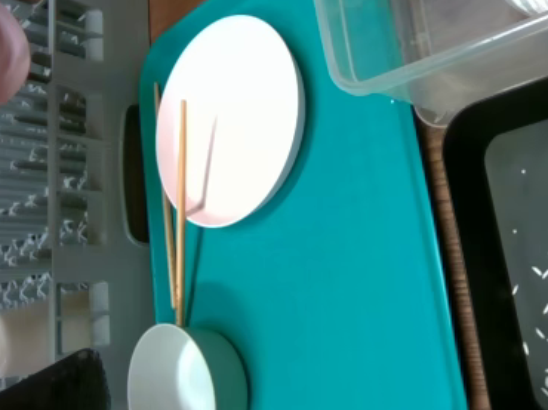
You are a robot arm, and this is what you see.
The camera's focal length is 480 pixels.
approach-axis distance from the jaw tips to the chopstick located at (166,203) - 36.3 centimeters
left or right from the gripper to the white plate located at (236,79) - Left
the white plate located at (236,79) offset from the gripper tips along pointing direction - 36.8 centimeters
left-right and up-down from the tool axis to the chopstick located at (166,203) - 17.1 centimeters to the left, then 13.1 centimeters down
